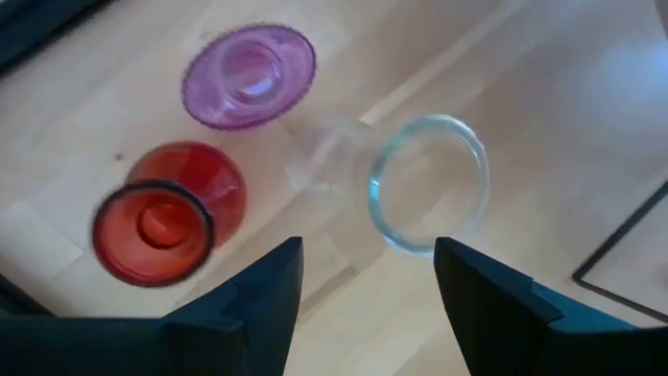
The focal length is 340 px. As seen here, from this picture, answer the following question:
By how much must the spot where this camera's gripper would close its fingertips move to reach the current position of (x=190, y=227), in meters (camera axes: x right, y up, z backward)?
(-0.070, 0.005, -0.028)

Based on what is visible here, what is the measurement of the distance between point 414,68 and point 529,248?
19.4 centimetres

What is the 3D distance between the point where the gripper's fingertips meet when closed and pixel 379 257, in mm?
160

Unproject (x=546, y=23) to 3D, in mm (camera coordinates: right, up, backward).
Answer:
(173, 139, -277)

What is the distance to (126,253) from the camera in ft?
0.42

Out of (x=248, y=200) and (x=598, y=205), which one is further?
(x=598, y=205)

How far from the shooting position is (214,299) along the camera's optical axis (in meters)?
0.07

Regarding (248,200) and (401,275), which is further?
(401,275)

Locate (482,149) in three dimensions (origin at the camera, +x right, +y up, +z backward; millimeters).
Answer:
(120, 34, -277)

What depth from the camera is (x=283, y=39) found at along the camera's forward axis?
15.4cm

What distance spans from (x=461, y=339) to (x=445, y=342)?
23.5 cm

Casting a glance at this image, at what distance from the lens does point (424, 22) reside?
9.71 inches

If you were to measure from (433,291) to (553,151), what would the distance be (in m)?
0.16

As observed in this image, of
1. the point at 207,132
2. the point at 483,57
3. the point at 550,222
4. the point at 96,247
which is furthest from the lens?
the point at 550,222

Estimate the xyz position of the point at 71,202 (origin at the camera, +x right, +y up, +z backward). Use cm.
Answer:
(-16.1, -0.6, -20.2)

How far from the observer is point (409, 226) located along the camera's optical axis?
0.27 metres

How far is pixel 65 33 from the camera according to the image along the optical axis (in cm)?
18.8

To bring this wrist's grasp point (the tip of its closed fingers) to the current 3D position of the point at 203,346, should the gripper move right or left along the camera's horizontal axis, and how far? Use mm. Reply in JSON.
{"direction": "left", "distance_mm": 28}

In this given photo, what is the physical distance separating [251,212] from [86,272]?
0.11 m

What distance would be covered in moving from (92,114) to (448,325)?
0.31m

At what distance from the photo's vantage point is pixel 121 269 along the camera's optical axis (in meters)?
0.13

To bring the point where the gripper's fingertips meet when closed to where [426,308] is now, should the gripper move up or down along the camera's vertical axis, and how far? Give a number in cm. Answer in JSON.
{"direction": "down", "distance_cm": 8.0}

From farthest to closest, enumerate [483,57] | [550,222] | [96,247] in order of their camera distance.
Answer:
[550,222] > [483,57] > [96,247]

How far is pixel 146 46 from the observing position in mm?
200

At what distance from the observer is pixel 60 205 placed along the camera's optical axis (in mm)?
201

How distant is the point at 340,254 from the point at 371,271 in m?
0.03

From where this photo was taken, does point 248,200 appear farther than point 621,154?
No
